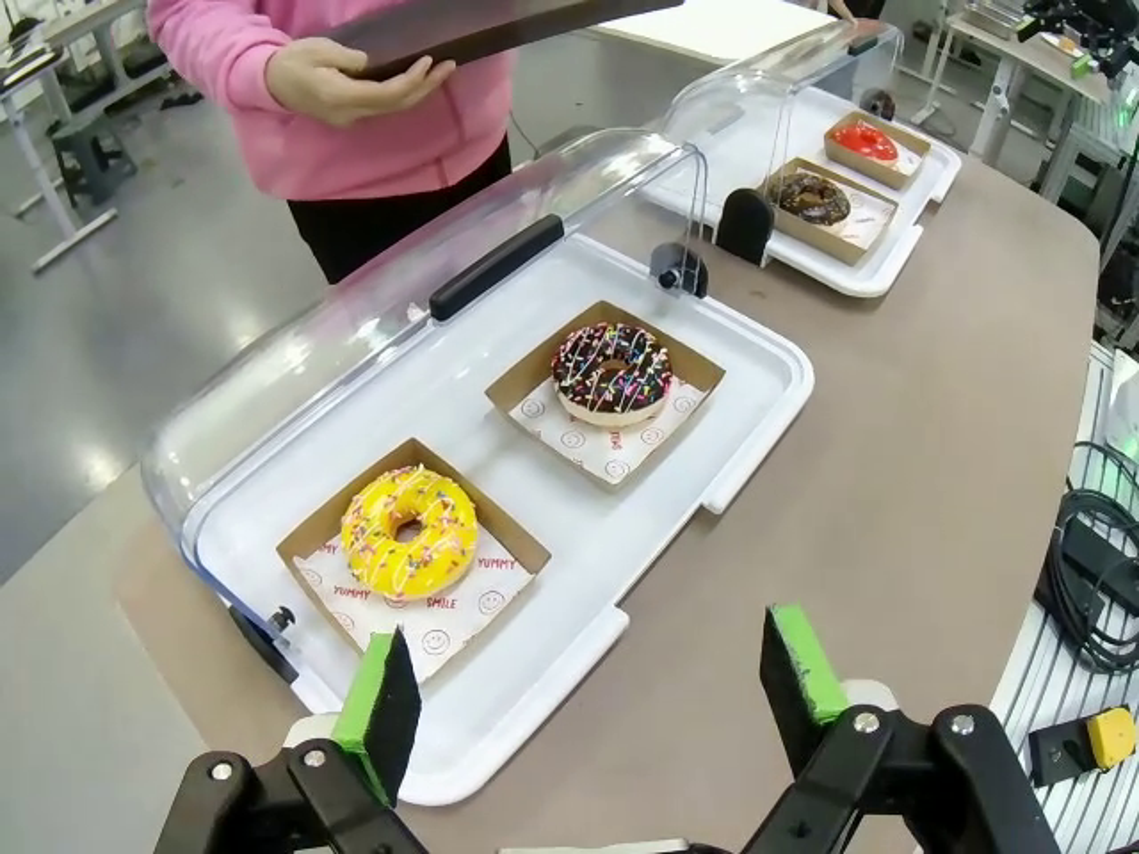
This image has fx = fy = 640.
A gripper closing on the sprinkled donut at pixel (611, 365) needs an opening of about 89 mm.
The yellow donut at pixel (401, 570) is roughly 91 mm across.
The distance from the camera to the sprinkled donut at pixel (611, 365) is 504 mm.
